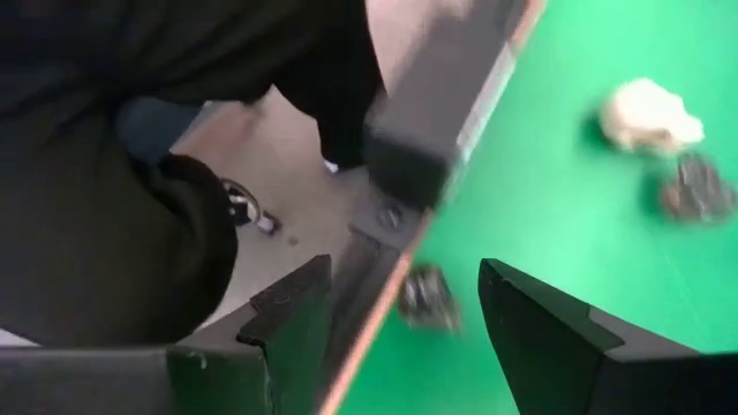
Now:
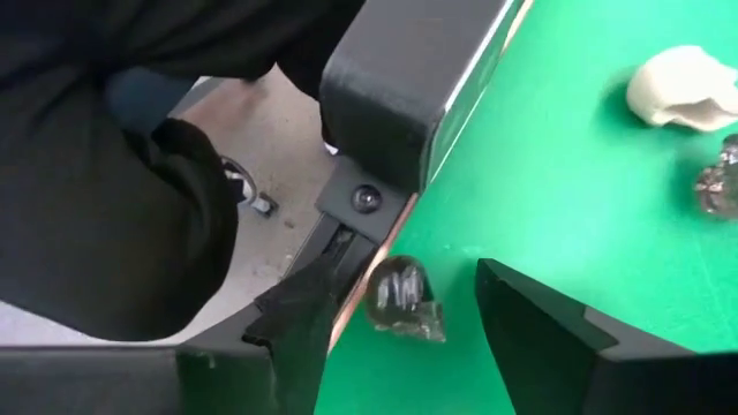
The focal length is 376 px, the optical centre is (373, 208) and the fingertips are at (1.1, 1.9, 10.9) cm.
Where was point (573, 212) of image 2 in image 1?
[562, 221]
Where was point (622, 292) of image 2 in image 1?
[608, 289]
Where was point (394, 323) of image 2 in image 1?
[421, 318]
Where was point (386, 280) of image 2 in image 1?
[413, 284]
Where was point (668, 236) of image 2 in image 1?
[643, 241]
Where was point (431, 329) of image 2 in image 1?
[452, 322]
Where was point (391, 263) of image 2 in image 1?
[415, 269]
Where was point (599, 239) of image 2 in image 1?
[585, 244]
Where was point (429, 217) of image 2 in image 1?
[443, 229]
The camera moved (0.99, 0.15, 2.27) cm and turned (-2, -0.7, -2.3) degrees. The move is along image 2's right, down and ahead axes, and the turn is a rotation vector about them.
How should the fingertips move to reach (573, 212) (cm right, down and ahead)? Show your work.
In image 1: (562, 221)
Lens distortion: small
Without the rotation = (562, 221) rotated by (2, 0.7, 2.3) degrees = (567, 216)
Disparity in x = 567 - 573 = -6 px, too small to triangulate
Estimated depth ≈ 11.6 cm
Right of the camera = (x - centre x) * depth / focal length = (573 - 373) * 11.6 / 376 = 6.2 cm
Down from the camera = (y - centre y) * depth / focal length = (212 - 208) * 11.6 / 376 = 0.1 cm
Offset = (right, down, depth) - fingertips = (6.2, 0.1, 11.6) - (1.1, 1.9, 10.9) = (5.1, -1.8, 0.7) cm
Would closing now pinch that exact spot? no
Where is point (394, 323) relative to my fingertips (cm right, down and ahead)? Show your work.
In image 1: (421, 318)
Lens distortion: small
Without the rotation = (421, 318) rotated by (2, 0.7, 2.3) degrees = (421, 306)
Disparity in x = 421 - 394 = 27 px
Pixels from centre = 421 - 373 = 48 px
Depth = (focal length * move right - pixels from centre * move ahead) / disparity = (376 * 0.99 - 48 * 2.27) / 27 = (372.24 - 108.96) / 27 = 263.28 / 27 = 9.8 cm
Right of the camera = (x - centre x) * depth / focal length = (394 - 373) * 9.8 / 376 = 0.5 cm
Down from the camera = (y - centre y) * depth / focal length = (323 - 208) * 9.8 / 376 = 3.0 cm
Offset = (right, down, depth) - fingertips = (0.5, 3.0, 9.8) - (1.1, 1.9, 10.9) = (-0.6, 1.1, -1.1) cm
Would closing now pinch that exact spot? yes
